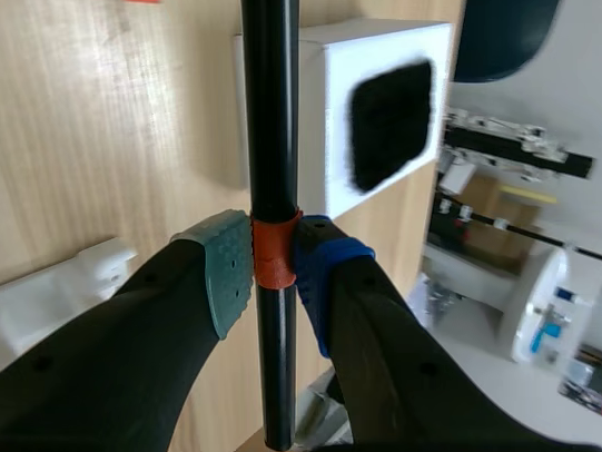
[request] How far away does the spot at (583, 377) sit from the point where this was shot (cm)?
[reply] Somewhere near 198.1 cm.
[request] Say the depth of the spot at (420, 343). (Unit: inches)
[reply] I'd estimate 2.7 in.
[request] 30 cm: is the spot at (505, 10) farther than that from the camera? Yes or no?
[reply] Yes
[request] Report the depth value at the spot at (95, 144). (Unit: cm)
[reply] Roughly 23.9 cm.
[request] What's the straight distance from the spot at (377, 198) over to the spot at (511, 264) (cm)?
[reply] Approximately 206.0 cm.
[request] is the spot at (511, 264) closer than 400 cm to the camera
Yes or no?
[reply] Yes
